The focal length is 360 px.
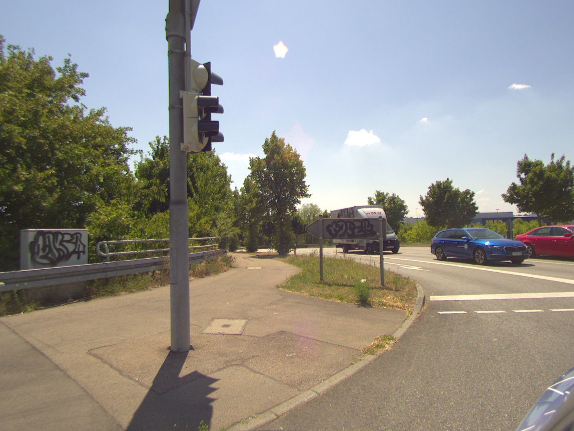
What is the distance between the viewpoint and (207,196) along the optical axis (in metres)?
17.0

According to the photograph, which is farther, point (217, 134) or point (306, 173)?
point (306, 173)

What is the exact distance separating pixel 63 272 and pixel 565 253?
1765cm

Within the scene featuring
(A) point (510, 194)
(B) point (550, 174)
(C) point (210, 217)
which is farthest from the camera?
(A) point (510, 194)

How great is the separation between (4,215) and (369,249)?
2014 centimetres

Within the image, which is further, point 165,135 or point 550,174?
point 550,174

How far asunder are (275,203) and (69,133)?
17.5 meters

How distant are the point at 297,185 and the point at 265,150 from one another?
134 inches

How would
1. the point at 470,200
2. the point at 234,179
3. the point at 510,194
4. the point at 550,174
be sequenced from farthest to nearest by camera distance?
the point at 470,200 > the point at 510,194 > the point at 550,174 > the point at 234,179

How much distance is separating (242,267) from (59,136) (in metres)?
7.08

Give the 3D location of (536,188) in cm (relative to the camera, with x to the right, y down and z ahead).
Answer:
(2275, -239, 3340)

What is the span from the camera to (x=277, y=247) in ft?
82.5

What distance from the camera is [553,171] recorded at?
108ft

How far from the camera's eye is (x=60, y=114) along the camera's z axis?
833 centimetres

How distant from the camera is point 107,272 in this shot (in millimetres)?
7333

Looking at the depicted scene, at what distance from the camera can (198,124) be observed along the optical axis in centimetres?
409

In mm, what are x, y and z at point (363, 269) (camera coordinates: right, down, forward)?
(2223, 1509, 10569)

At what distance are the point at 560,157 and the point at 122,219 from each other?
39425mm

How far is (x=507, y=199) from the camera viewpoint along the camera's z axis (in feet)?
117

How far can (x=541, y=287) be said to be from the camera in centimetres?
847

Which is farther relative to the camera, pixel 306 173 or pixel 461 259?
pixel 306 173

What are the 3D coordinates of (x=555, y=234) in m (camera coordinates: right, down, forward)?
(11.21, 0.77, 15.36)

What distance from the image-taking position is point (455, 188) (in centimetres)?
4704
